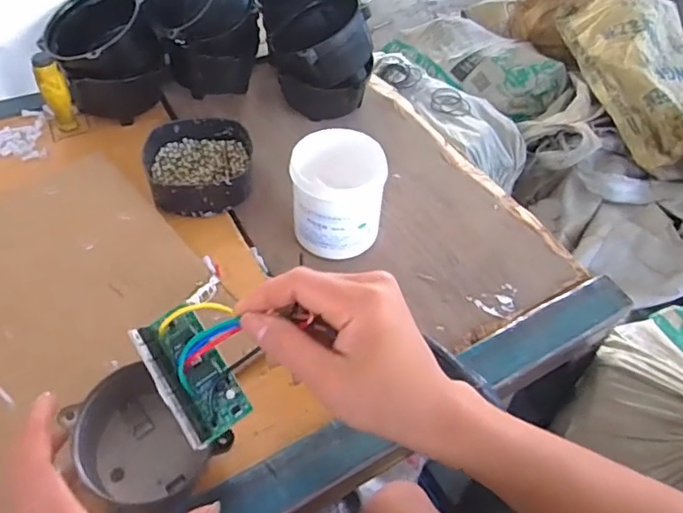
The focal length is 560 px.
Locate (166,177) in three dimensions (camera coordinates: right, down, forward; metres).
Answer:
(-0.203, -0.094, 0.648)

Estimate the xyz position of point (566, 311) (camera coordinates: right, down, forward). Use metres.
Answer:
(0.230, 0.054, 0.587)

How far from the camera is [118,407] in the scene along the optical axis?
1.507ft

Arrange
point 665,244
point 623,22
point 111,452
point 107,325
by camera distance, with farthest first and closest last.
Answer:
1. point 623,22
2. point 665,244
3. point 107,325
4. point 111,452

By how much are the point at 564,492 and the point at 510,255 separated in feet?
1.041

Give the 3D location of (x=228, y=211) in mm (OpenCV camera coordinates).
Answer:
(-129, -53, 643)

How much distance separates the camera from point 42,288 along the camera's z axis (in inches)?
21.70

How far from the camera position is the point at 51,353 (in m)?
0.513

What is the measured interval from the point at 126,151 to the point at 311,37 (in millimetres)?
284

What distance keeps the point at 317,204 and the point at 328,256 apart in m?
0.077

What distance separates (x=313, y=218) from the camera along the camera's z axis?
22.35 inches

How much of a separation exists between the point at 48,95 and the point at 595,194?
1318 millimetres

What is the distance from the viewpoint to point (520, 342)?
56.1 centimetres

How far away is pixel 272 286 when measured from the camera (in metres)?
0.331

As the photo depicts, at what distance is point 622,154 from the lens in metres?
1.626

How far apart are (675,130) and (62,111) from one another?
150.4 cm

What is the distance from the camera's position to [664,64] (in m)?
1.708

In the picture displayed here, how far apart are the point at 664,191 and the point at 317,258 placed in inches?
54.45

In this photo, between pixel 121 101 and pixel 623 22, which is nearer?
pixel 121 101

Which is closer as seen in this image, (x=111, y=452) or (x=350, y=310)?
(x=350, y=310)

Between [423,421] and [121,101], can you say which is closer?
[423,421]

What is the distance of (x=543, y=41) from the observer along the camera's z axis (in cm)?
202.2

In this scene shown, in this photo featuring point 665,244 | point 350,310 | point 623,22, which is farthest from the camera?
point 623,22
